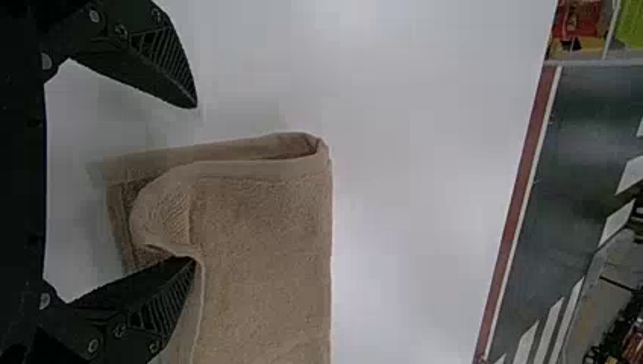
[request] What distance separates the point at x=572, y=279 from the camera, in meters?
[reply] 4.81 metres.
[request] What's the front-to-back distance from the point at x=539, y=196 to the point at x=557, y=219, relative to the camera, in meters?
[reply] 0.53 metres.
[request] Tell me the distance from the viewpoint to the point at x=469, y=79. Measure in meters.
[reply] 0.38 metres.
[request] Of the two, the point at x=537, y=331 and the point at x=587, y=287, which one is farther back?
[reply] The point at x=587, y=287.
